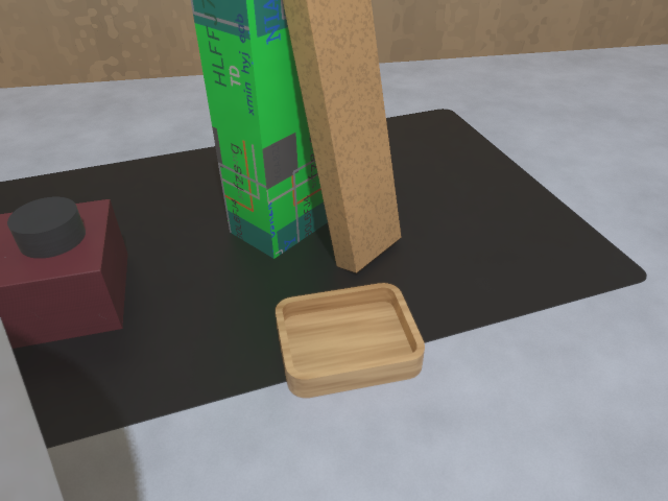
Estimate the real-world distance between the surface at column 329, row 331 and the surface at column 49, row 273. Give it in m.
0.156 metres.

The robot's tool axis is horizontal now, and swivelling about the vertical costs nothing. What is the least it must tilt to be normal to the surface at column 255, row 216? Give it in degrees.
0°.

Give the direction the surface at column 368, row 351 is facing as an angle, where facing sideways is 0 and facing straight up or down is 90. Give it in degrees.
90°.

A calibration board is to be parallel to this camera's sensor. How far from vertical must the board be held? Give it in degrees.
39°.

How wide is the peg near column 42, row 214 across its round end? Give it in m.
0.036 metres.

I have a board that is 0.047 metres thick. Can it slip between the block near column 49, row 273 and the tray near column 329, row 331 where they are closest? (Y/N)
Y.

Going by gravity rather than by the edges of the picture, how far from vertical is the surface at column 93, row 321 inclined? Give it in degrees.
0°.

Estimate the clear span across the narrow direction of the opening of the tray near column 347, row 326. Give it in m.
0.053 metres.

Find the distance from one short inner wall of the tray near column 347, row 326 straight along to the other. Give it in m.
0.067 metres.

